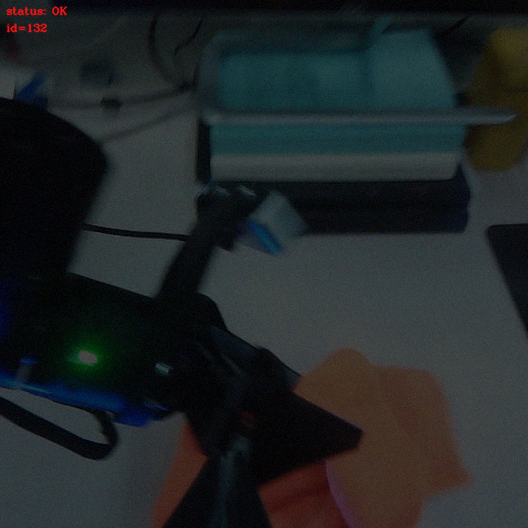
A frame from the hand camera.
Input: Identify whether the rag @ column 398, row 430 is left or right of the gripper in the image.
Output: My answer: right.
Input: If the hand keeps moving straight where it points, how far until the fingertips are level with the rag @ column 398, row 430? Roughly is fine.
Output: 0.21 m ahead.
